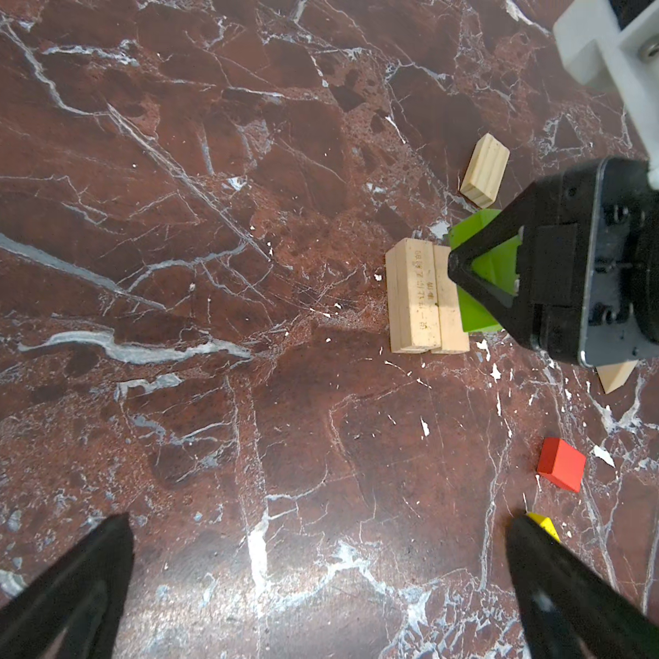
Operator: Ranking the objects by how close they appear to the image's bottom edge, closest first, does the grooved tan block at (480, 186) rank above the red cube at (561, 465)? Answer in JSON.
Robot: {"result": "no"}
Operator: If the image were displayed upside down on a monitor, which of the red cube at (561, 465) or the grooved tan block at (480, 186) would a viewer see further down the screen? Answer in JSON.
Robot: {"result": "the grooved tan block"}
